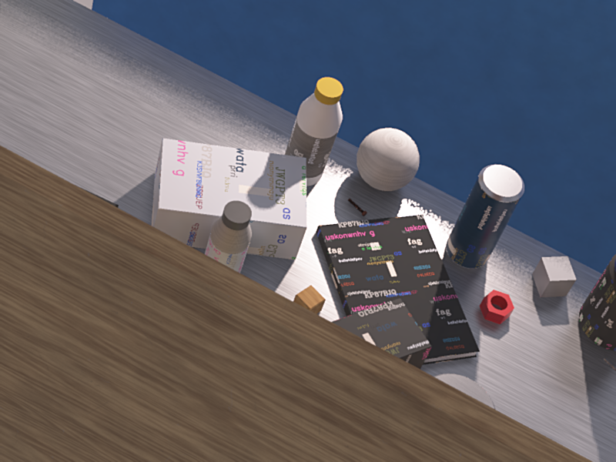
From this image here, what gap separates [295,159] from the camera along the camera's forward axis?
1.688 meters

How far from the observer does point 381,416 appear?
95.5 centimetres

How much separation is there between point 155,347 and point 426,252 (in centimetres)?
73.8

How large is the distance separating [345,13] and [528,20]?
0.925ft

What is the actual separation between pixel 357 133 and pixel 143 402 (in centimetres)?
127.9

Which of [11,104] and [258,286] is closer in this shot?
[258,286]

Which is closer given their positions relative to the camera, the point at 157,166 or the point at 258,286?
the point at 258,286

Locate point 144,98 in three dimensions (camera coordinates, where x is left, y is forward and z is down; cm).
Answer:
(19.6, 177.7, -15.9)

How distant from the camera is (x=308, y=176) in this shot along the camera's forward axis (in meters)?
1.735

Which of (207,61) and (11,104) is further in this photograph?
(207,61)

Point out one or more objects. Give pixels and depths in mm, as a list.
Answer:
- cube (310,299): 1618 mm
- can (484,215): 1648 mm

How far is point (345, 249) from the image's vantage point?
168.8 centimetres

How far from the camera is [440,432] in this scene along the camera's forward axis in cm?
93.9

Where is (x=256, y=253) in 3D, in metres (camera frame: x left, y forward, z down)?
(0.058, 1.667, 0.026)

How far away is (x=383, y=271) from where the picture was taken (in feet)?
5.512

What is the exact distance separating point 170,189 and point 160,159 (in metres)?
0.050

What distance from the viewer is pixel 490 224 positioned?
5.434 feet

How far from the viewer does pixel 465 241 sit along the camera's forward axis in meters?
1.690
